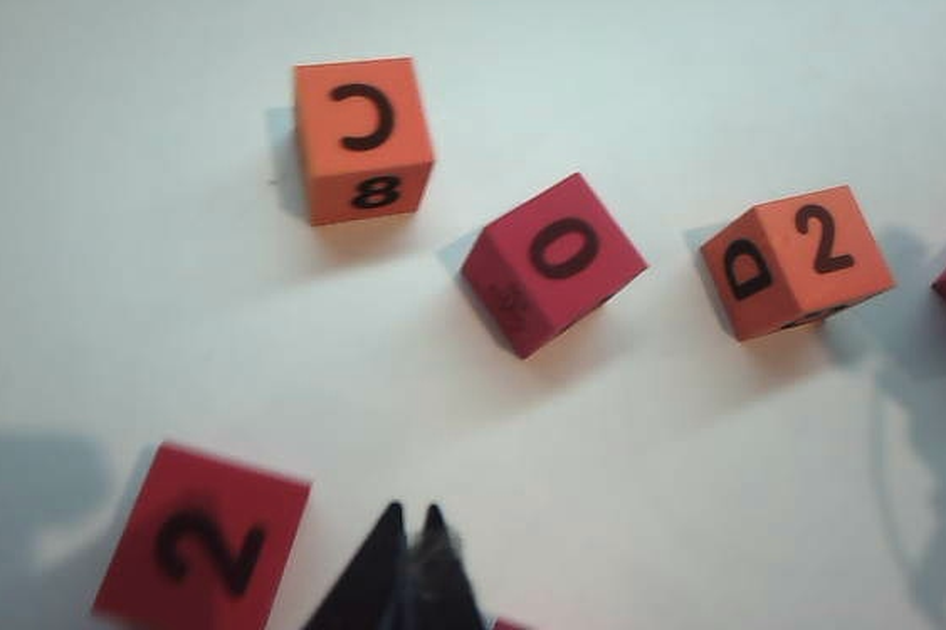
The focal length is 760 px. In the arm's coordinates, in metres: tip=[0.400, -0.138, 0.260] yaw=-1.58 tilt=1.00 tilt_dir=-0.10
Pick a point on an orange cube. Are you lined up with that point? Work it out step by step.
Orange cube: at (362, 126)
Going straight down, the gripper lands at: (365, 600)
Gap right in the image ≈ -0.020 m
Gap up in the image ≈ 0.169 m
Image right, in the arm's axes = (cos(yaw), sin(yaw)) = (cos(-1.58), sin(-1.58)) = (-0.009, -1.000)
Image up, in the arm's axes = (-sin(yaw), cos(yaw)) = (1.000, -0.009)
Move = gap right × image right + gap up × image up = -0.020 × (-0.009, -1.000) + 0.169 × (1.000, -0.009) = (0.169, 0.018) m
New position = tip + move = (0.400, -0.138) + (0.169, 0.018) = (0.569, -0.120) m
Length of the move = √(0.169² + 0.018²) = 0.170 m
Lined up (within 0.02 m)? 0.170 ≥ 0.02, so no
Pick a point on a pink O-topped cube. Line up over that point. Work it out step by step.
Pink O-topped cube: at (548, 261)
Going straight down, the gripper lands at: (365, 600)
Gap right in the image ≈ 0.059 m
Gap up in the image ≈ 0.121 m
Image right, in the arm's axes = (cos(yaw), sin(yaw)) = (cos(-1.58), sin(-1.58)) = (-0.009, -1.000)
Image up, in the arm's axes = (-sin(yaw), cos(yaw)) = (1.000, -0.009)
Move = gap right × image right + gap up × image up = 0.059 × (-0.009, -1.000) + 0.121 × (1.000, -0.009) = (0.120, -0.060) m
New position = tip + move = (0.400, -0.138) + (0.120, -0.060) = (0.520, -0.198) m
Length of the move = √(0.120² + (-0.060)²) = 0.134 m
Lined up to begin with (within 0.02 m)? 0.134 ≥ 0.02, so no
